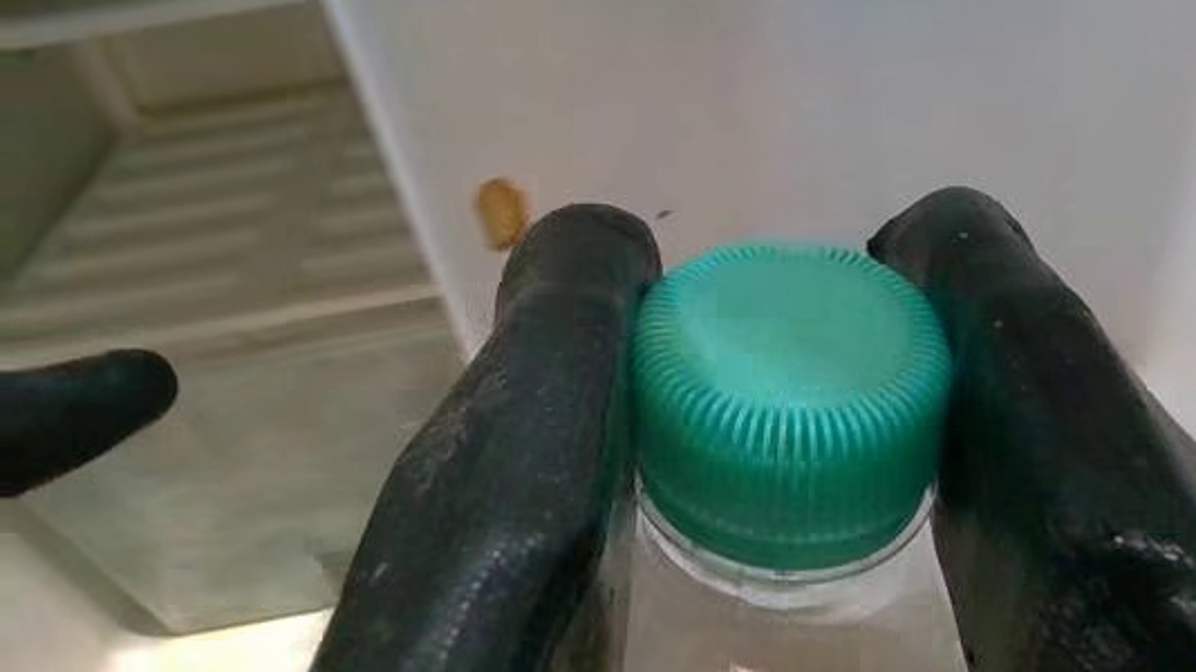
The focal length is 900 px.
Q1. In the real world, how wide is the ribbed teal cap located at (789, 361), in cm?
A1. 2.5 cm

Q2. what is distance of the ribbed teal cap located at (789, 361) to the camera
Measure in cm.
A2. 7.4 cm

